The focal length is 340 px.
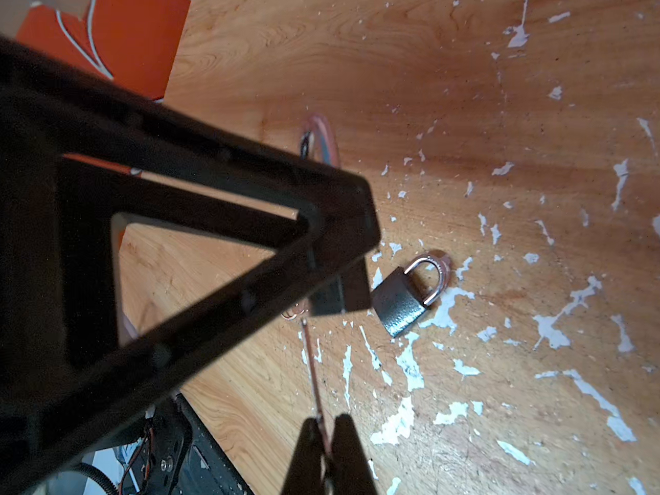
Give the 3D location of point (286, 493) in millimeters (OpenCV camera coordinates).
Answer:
(-9, 45, 69)

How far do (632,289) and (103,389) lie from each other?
7.68 inches

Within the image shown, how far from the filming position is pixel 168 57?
0.620 metres

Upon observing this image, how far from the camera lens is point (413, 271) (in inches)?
8.76

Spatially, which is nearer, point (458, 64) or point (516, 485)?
point (516, 485)

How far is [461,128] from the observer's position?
0.712 ft

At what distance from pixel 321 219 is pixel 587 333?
0.157 m

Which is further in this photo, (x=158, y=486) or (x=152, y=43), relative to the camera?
(x=152, y=43)

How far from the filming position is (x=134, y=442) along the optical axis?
405 millimetres

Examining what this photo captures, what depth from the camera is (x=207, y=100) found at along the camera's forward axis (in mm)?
466

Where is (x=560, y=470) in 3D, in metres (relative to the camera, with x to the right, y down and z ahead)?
(0.105, 0.095, 0.159)

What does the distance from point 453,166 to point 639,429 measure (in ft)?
0.484

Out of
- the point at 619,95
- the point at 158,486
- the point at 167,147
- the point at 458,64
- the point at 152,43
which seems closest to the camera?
the point at 167,147

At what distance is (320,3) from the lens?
33.5 centimetres

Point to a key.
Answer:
(316, 381)

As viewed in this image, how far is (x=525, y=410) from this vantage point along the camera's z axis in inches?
6.74

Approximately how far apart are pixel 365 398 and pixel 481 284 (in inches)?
4.07

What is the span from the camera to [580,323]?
0.533ft
